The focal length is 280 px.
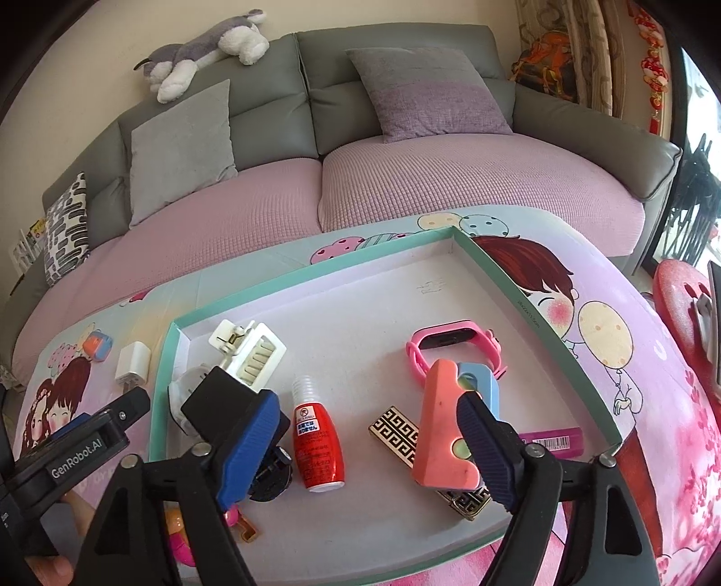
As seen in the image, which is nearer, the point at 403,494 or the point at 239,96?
the point at 403,494

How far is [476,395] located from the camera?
98 mm

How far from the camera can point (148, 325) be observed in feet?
0.894

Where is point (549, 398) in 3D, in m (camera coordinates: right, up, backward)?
(0.123, -0.054, -0.151)

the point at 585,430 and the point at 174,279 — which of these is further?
the point at 174,279

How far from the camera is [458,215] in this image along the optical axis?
1.033ft

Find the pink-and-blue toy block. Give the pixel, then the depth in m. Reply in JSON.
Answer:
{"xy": [443, 428], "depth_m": 0.123}

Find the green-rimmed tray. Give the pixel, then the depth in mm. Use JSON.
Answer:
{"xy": [311, 270], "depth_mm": 238}

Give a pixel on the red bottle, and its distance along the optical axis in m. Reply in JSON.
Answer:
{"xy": [315, 444], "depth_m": 0.143}

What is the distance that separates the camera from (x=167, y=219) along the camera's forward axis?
530mm

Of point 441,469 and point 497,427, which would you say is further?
point 441,469

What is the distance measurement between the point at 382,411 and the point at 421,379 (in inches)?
1.27

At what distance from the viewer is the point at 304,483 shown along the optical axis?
13.3 cm

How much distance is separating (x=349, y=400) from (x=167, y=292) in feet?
1.019

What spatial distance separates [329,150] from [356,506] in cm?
90.5

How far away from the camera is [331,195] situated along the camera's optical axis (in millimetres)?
472

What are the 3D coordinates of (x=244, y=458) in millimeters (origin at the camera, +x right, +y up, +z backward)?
(-39, -45, -75)

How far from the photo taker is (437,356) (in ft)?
0.623

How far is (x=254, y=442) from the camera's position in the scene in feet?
0.273

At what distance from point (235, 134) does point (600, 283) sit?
955 millimetres
